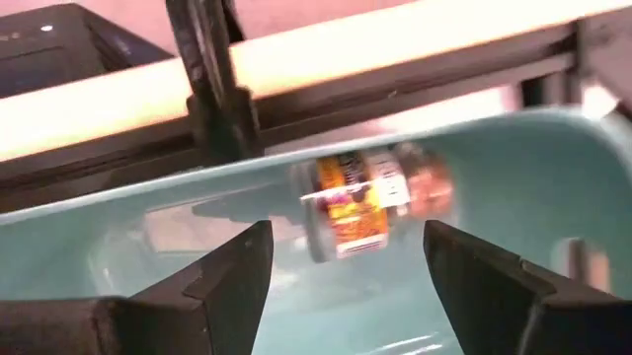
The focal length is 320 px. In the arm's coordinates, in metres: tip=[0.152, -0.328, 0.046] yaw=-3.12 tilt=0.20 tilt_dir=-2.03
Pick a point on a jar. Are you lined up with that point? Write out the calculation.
Jar: pixel (374, 200)
Where the gripper would land: (348, 225)
Offset right in the picture ≈ 0.009 m
Offset up in the picture ≈ 0.010 m
Picture right, in the arm's axes = (cos(yaw), sin(yaw)) = (cos(-3.12), sin(-3.12)) = (-1.000, -0.022)
Picture up, in the arm's axes = (-sin(yaw), cos(yaw)) = (0.022, -1.000)
Move = offset right × picture right + offset up × picture up = 0.009 × (-1.000, -0.022) + 0.010 × (0.022, -1.000) = (-0.009, -0.010) m
New position = tip + move = (0.152, -0.328) + (-0.009, -0.010) = (0.143, -0.338) m
Distance to move = √((-0.009)² + (-0.010)²) = 0.013 m
Lined up (within 0.02 m)? 0.013 < 0.02, so yes
